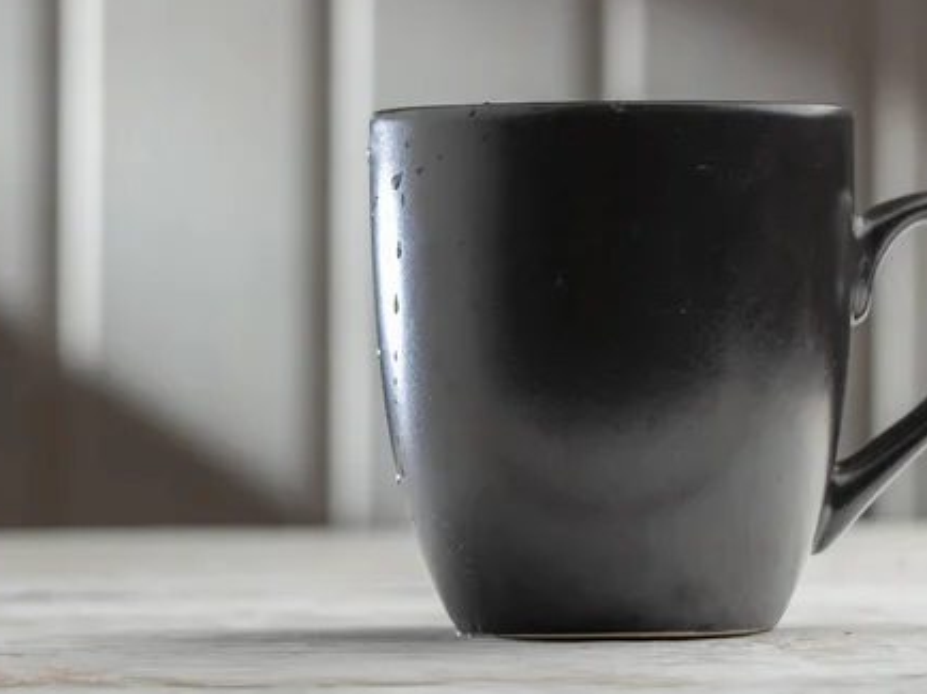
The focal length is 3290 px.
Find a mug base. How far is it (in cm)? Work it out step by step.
Location: (633, 635)
Edge pixels: (494, 635), (772, 628)
Span in pixels = √((772 - 494)² + (635 - 628)²) = 278 px
Actual span ≈ 5.3 cm
Distance = focal length · actual span / span in pixels = 3290 · 5.3 / 278 = 62.7 cm
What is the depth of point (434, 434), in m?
0.635
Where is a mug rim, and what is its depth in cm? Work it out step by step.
Location: (631, 107)
Edge pixels: (374, 112), (849, 112)
Span in pixels = 849 - 374 = 475 px
Actual span ≈ 9.0 cm
Distance = focal length · actual span / span in pixels = 3290 · 9.0 / 475 = 62.3 cm
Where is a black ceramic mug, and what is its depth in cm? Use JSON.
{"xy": [639, 353], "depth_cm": 61.5}
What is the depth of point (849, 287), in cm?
64.3
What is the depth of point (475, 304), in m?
0.622
